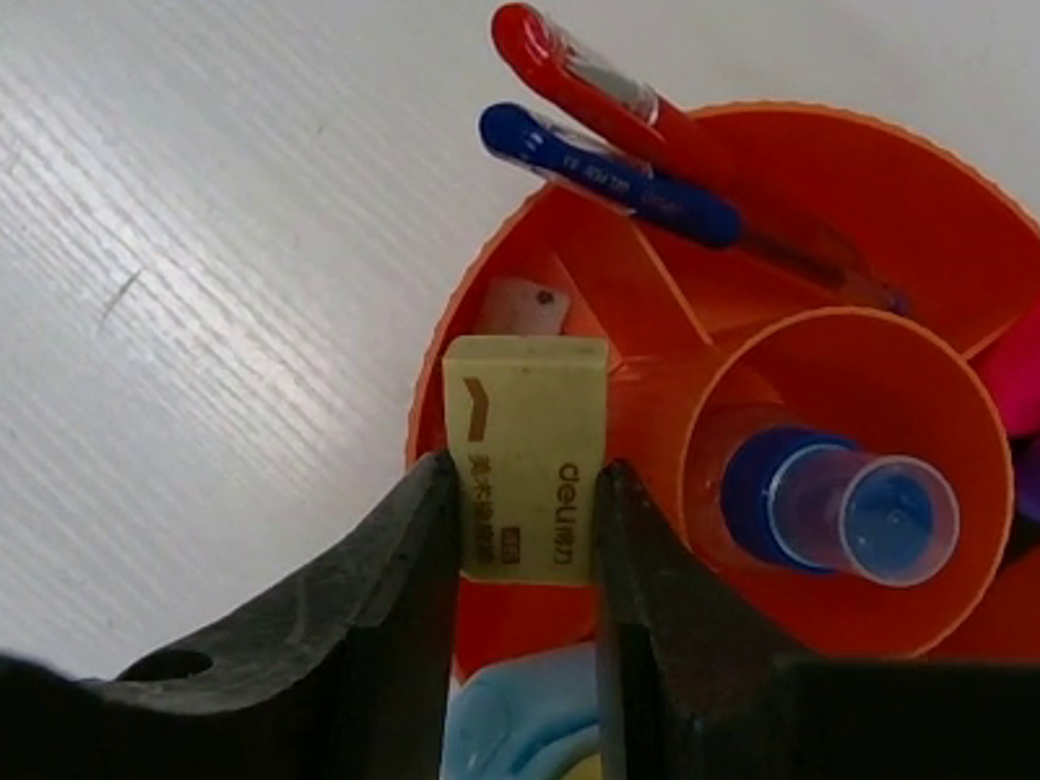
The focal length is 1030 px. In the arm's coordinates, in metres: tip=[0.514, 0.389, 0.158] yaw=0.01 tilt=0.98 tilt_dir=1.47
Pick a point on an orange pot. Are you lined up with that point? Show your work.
Orange pot: at (934, 159)
Going straight down, the gripper lands at: (526, 480)
Gap right in the image ~ 0.087 m
Gap up in the image ~ 0.063 m
Image right, in the arm's axes = (cos(yaw), sin(yaw)) = (cos(0.01), sin(0.01)) = (1.000, 0.010)
Image up, in the arm's axes = (-sin(yaw), cos(yaw)) = (-0.010, 1.000)
Move = gap right * image right + gap up * image up = 0.087 * (1.000, 0.010) + 0.063 * (-0.010, 1.000) = (0.086, 0.064) m
New position = tip + move = (0.514, 0.389) + (0.086, 0.064) = (0.600, 0.453) m
Distance to move = sqrt(0.086**2 + 0.064**2) = 0.107 m
Lined up (within 0.02 m)? 0.107 >= 0.02, so no
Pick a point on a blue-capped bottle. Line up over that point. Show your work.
Blue-capped bottle: at (841, 508)
Going straight down, the gripper lands at: (526, 480)
Gap right in the image ~ 0.039 m
Gap up in the image ~ -0.003 m
Image right, in the arm's axes = (cos(yaw), sin(yaw)) = (cos(0.01), sin(0.01)) = (1.000, 0.010)
Image up, in the arm's axes = (-sin(yaw), cos(yaw)) = (-0.010, 1.000)
Move = gap right * image right + gap up * image up = 0.039 * (1.000, 0.010) + (-0.003) * (-0.010, 1.000) = (0.039, -0.003) m
New position = tip + move = (0.514, 0.389) + (0.039, -0.003) = (0.553, 0.386) m
Distance to move = sqrt(0.039**2 + (-0.003)**2) = 0.039 m
Lined up before moving (within 0.02 m)? 0.039 >= 0.02, so no
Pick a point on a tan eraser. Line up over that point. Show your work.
Tan eraser: at (526, 414)
Going straight down, the gripper lands at: (526, 480)
Gap right in the image ~ -0.002 m
Gap up in the image ~ 0.009 m
Image right, in the arm's axes = (cos(yaw), sin(yaw)) = (cos(0.01), sin(0.01)) = (1.000, 0.010)
Image up, in the arm's axes = (-sin(yaw), cos(yaw)) = (-0.010, 1.000)
Move = gap right * image right + gap up * image up = -0.002 * (1.000, 0.010) + 0.009 * (-0.010, 1.000) = (-0.002, 0.009) m
New position = tip + move = (0.514, 0.389) + (-0.002, 0.009) = (0.512, 0.398) m
Distance to move = sqrt((-0.002)**2 + 0.009**2) = 0.009 m
Lined up before moving (within 0.02 m)? 0.009 < 0.02, so yes
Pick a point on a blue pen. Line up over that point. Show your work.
Blue pen: at (609, 175)
Going straight down, the gripper lands at: (526, 480)
Gap right in the image ~ 0.016 m
Gap up in the image ~ 0.051 m
Image right, in the arm's axes = (cos(yaw), sin(yaw)) = (cos(0.01), sin(0.01)) = (1.000, 0.010)
Image up, in the arm's axes = (-sin(yaw), cos(yaw)) = (-0.010, 1.000)
Move = gap right * image right + gap up * image up = 0.016 * (1.000, 0.010) + 0.051 * (-0.010, 1.000) = (0.015, 0.051) m
New position = tip + move = (0.514, 0.389) + (0.015, 0.051) = (0.529, 0.440) m
Distance to move = sqrt(0.015**2 + 0.051**2) = 0.053 m
Lined up before moving (within 0.02 m)? 0.053 >= 0.02, so no
